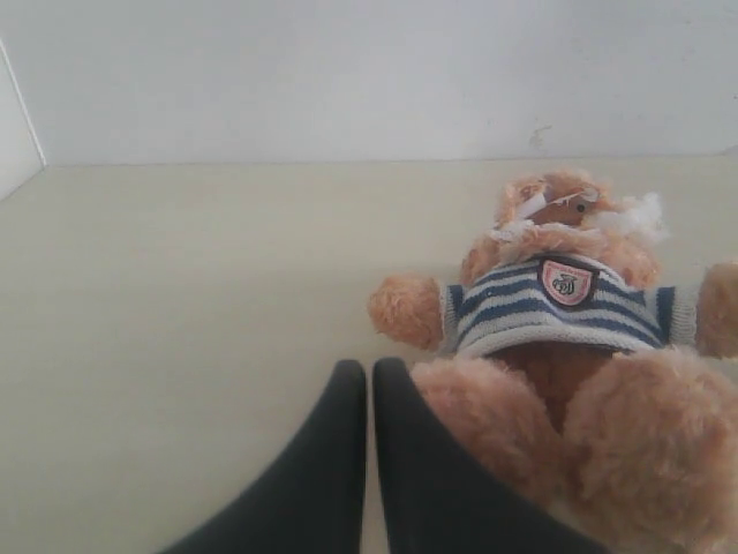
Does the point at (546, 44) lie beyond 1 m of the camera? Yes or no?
No.

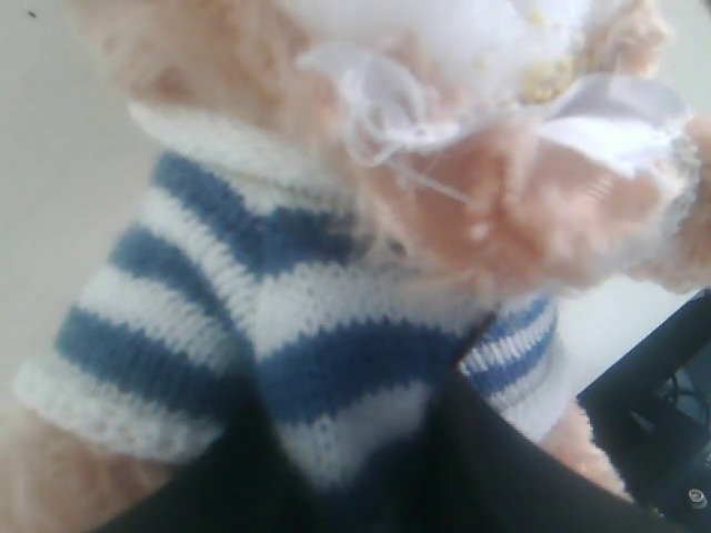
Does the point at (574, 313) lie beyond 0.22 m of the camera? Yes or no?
Yes.

